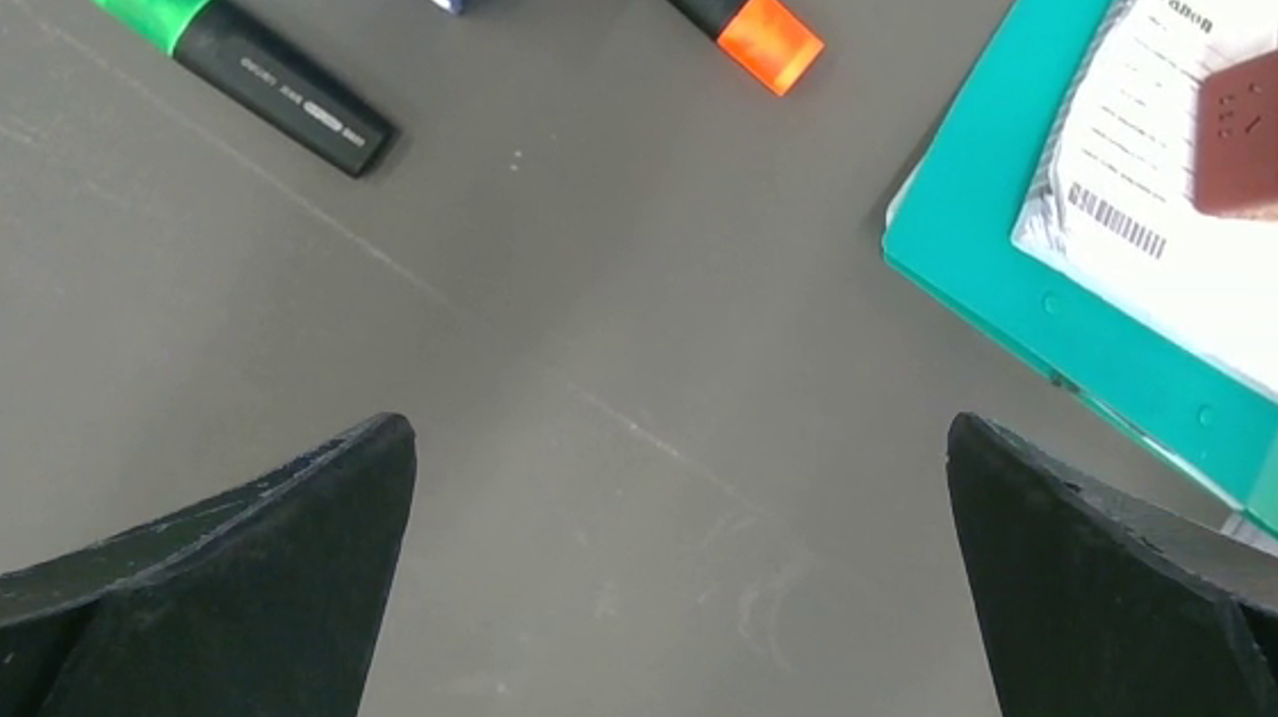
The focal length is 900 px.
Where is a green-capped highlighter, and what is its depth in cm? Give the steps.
Position in the image: (178, 12)
Edges: (223, 90), (266, 25)
Size in the image = sqrt((266 - 223)^2 + (90 - 25)^2) = 78 px
Actual size: about 2.8 cm
Depth = focal length * actual size / size in the image = 900 * 2.8 / 78 = 32.3 cm
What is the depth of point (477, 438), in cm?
34.3
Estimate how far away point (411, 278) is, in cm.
33.6
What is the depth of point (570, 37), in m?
0.339
